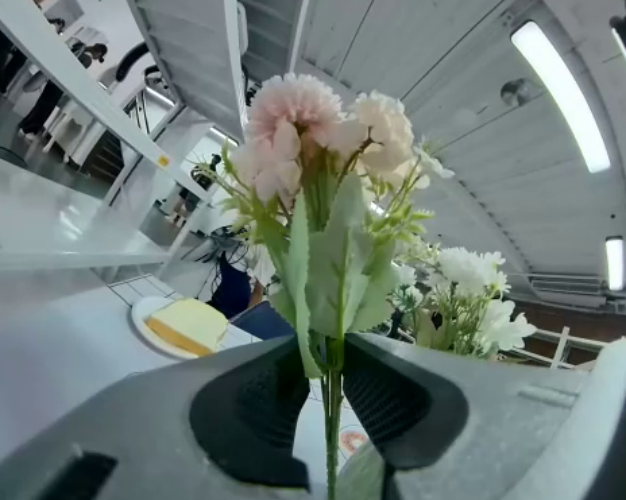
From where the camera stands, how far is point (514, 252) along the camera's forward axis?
8.089 ft

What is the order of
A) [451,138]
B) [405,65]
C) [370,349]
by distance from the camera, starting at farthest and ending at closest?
1. [451,138]
2. [405,65]
3. [370,349]

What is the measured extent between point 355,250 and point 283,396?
8.0cm

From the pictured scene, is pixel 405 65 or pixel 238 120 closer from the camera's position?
pixel 238 120

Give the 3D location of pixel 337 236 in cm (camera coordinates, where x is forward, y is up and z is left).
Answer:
(10.0, 0.7, -1.2)

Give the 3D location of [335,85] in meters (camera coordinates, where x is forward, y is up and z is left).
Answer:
(1.908, 1.886, -0.231)

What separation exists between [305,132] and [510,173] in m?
2.736

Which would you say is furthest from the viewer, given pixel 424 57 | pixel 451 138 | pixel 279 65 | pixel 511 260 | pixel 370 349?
pixel 511 260

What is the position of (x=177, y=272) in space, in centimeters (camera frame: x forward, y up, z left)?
(283.7, -37.4, 207.1)

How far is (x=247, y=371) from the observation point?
0.235 feet

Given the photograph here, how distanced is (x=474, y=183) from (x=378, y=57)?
190.1 cm

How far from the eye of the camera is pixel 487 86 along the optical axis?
1028mm

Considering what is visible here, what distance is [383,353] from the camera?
3.26 inches

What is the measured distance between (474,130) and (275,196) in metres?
2.414

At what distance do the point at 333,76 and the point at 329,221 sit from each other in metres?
2.656

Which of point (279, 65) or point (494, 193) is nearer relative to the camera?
point (279, 65)

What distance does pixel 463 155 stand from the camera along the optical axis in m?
1.834

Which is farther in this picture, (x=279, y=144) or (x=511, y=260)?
(x=511, y=260)

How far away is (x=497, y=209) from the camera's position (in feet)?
7.075

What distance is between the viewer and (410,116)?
6.012 ft

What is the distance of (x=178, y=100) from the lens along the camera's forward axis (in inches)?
42.00

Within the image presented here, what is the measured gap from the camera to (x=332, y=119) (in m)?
0.101

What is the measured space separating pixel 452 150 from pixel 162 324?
2730mm
